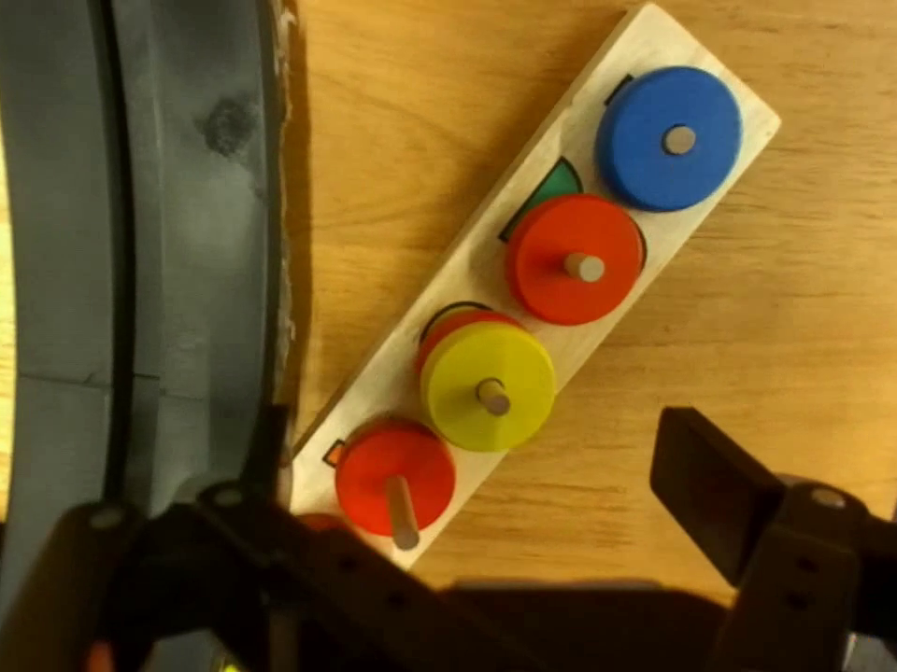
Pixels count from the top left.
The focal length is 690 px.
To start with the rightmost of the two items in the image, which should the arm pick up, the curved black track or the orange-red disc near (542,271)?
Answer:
the orange-red disc
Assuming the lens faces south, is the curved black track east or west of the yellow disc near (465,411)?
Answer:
east
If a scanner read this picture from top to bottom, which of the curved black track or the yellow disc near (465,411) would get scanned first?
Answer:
the curved black track
